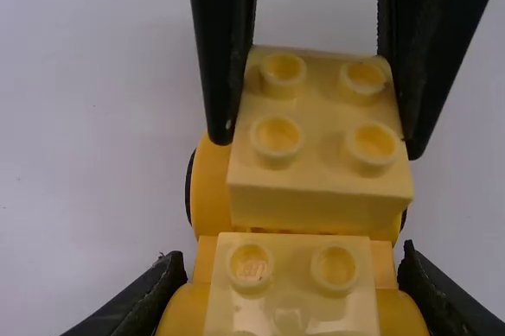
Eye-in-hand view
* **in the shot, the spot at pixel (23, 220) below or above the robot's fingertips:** above
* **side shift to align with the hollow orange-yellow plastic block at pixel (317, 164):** 6 millimetres right
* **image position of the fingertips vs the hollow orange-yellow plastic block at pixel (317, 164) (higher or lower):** lower
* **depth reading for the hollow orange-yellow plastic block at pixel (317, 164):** 61 millimetres
